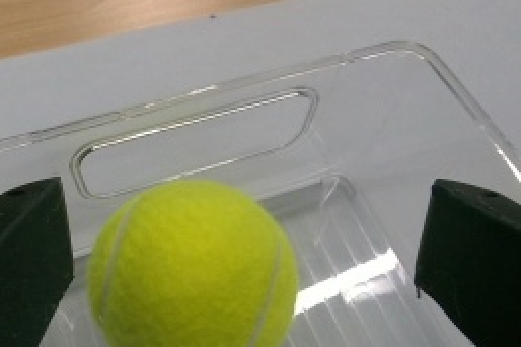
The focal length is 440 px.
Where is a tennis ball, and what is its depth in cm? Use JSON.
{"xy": [191, 264], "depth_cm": 11.5}
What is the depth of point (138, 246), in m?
0.117
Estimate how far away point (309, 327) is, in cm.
17.7
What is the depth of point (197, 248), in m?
0.116
